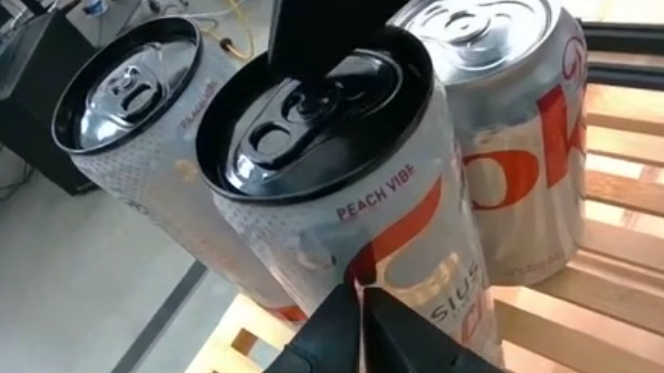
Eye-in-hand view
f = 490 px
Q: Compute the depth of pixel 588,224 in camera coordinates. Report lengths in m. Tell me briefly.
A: From where the picture was taken, pixel 588,224 is about 0.225m away.
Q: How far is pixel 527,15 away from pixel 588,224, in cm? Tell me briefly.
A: The vector from pixel 527,15 to pixel 588,224 has a length of 12.0cm.
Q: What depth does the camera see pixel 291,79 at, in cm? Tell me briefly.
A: Pixel 291,79 appears at a camera distance of 11.4cm.
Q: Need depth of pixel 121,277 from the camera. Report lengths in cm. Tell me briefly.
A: Pixel 121,277 sits 181.6cm from the camera.
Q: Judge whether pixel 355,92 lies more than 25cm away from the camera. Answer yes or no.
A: no
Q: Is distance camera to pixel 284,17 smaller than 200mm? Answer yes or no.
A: yes
